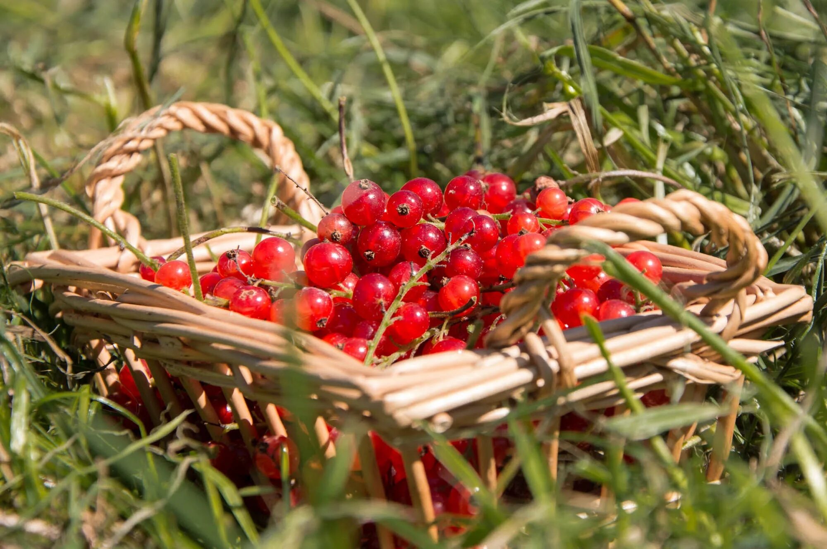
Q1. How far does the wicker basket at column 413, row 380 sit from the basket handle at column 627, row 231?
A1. 2.1 inches

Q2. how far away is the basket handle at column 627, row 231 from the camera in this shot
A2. 8.3 inches

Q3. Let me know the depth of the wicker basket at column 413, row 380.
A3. 8.2 inches

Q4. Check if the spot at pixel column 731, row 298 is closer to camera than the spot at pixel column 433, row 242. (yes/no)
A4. yes

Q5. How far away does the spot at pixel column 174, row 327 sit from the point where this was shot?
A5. 9.2 inches

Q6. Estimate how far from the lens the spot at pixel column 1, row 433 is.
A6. 9.1 inches

